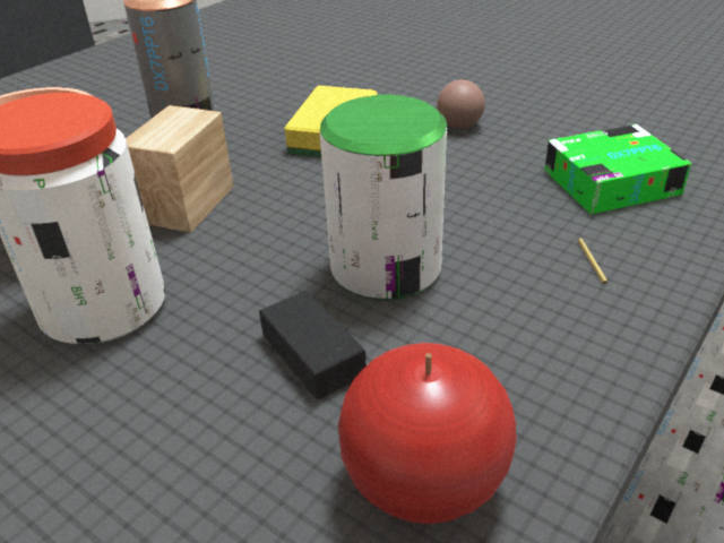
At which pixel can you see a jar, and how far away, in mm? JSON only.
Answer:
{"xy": [69, 214], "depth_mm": 367}

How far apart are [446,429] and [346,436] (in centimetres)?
4.6

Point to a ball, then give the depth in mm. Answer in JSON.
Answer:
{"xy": [460, 104], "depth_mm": 606}

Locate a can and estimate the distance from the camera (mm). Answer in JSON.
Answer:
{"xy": [384, 194], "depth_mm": 395}

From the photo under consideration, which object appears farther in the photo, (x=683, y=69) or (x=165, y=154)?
(x=683, y=69)

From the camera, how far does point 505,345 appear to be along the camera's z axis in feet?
1.35

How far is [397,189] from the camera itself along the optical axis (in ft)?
1.29

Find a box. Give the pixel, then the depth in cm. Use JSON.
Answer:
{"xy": [615, 167], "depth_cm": 51.4}

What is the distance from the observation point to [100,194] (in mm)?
372

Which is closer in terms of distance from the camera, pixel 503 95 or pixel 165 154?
pixel 165 154

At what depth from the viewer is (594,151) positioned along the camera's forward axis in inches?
21.10

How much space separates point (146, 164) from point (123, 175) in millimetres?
110

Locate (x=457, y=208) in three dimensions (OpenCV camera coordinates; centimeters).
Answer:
(7.3, -4.8, 53.0)

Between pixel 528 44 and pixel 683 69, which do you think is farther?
pixel 528 44

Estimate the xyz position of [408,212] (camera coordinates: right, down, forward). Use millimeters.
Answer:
(27, -34, 405)

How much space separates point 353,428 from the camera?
0.29 m

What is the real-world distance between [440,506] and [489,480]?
23 mm

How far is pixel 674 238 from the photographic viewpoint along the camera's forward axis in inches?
19.27

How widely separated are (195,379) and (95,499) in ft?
0.27

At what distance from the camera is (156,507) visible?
1.095 ft

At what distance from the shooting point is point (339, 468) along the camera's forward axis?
0.35 metres
